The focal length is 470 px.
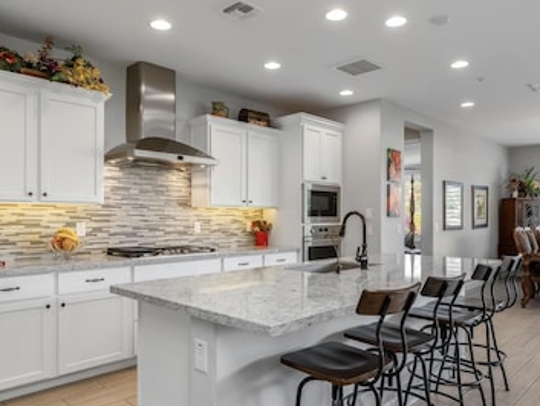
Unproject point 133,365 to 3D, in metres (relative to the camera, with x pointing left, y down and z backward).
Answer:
(1.14, 1.36, -3.93)

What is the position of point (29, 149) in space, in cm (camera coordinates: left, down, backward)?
(178, -40, -355)

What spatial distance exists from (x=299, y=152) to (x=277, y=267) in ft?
7.34

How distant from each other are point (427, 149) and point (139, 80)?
4338 mm

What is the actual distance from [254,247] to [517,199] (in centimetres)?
577

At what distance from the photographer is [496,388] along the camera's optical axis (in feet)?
11.1

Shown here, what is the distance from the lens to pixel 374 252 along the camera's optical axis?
18.3 ft

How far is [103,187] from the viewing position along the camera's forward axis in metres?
4.10

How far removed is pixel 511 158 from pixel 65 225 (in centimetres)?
877

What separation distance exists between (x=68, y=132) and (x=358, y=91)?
121 inches

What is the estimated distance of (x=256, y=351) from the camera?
207cm

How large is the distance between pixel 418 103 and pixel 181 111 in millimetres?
2931

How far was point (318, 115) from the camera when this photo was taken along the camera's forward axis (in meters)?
6.26

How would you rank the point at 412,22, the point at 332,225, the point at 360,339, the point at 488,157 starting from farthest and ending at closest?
the point at 488,157 > the point at 332,225 > the point at 412,22 > the point at 360,339

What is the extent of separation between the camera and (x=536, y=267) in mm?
6300

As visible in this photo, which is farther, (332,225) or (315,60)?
(332,225)

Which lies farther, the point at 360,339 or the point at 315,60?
the point at 315,60

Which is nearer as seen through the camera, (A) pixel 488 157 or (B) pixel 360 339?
(B) pixel 360 339

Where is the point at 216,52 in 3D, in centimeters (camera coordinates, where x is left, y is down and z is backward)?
(46, -130, -413)

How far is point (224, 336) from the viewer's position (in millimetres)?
1929

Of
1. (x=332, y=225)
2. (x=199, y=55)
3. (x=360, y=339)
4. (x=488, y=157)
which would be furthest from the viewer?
(x=488, y=157)

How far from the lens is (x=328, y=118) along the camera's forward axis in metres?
6.15

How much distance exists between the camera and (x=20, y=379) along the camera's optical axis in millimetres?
3222
